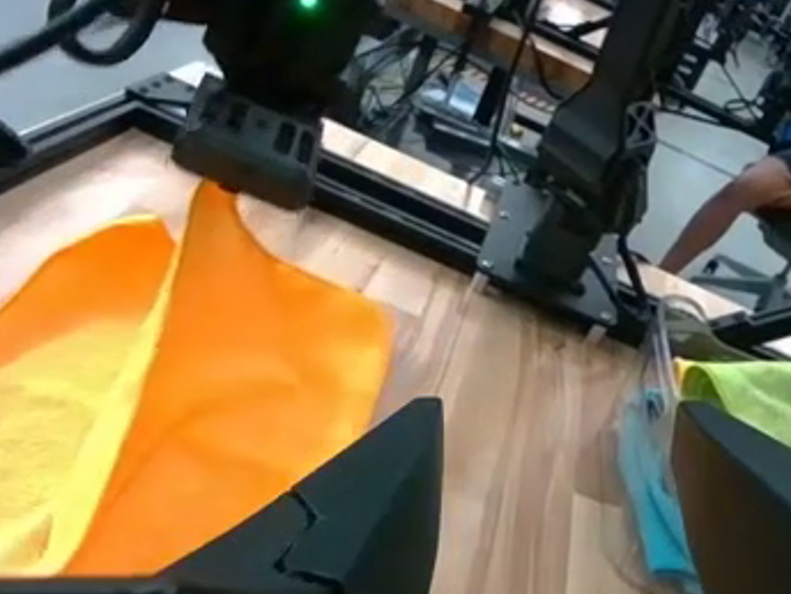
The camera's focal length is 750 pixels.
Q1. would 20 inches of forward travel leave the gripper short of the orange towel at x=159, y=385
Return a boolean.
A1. false

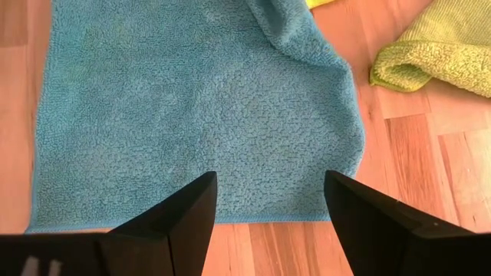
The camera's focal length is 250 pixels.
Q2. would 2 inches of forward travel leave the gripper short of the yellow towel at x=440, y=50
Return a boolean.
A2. true

